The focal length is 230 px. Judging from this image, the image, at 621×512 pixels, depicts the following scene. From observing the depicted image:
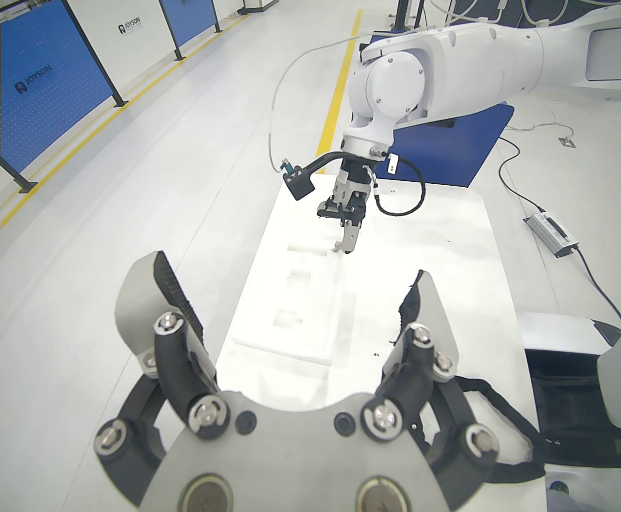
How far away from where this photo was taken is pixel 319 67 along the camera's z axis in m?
2.720

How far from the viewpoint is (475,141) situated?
622mm

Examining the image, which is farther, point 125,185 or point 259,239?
point 125,185

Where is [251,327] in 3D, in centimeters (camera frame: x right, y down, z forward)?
(-9.1, 13.1, 45.7)

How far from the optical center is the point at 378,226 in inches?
24.59

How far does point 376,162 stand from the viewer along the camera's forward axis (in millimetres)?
352

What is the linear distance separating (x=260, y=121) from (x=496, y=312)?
7.485 feet

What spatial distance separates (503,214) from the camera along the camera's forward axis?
1.380 meters

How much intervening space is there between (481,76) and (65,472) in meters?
1.714

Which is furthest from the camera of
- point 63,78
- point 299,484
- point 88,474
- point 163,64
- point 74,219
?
point 163,64

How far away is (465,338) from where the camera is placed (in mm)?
453

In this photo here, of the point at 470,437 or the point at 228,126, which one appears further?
the point at 228,126

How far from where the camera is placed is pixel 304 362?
45.0 cm

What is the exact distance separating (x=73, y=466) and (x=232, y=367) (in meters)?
1.072

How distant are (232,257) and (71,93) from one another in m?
2.610

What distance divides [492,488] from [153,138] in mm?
2879

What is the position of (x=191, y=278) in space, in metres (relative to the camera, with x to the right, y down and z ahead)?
(-0.578, 0.096, 1.264)

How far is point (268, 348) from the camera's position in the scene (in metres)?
0.436

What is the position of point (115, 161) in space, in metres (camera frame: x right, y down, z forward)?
(-1.609, -0.882, 1.978)

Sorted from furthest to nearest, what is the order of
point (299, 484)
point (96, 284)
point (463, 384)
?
point (96, 284) > point (463, 384) > point (299, 484)

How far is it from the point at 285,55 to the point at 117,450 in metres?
4.108

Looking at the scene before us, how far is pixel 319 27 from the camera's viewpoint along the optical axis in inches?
142.49

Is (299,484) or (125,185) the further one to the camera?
(125,185)
